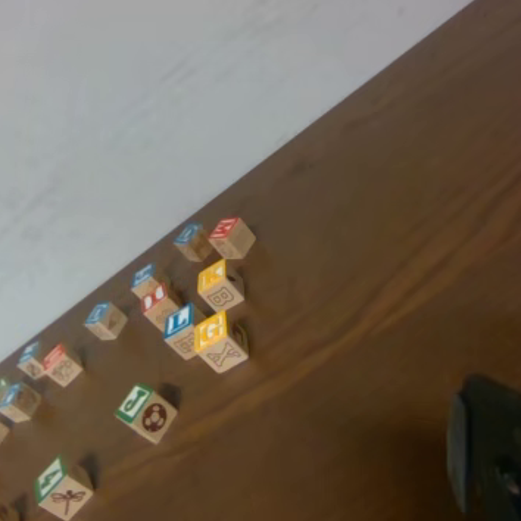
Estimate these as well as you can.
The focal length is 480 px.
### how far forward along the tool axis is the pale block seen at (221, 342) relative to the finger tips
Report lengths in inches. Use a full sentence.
Along where the gripper points, the separation between its tips and the pale block seen at (221, 342) is 8.8in.

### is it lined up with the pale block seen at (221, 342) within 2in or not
No

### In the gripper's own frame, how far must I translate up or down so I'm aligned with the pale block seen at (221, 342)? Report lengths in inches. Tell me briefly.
Move 5.2in down.

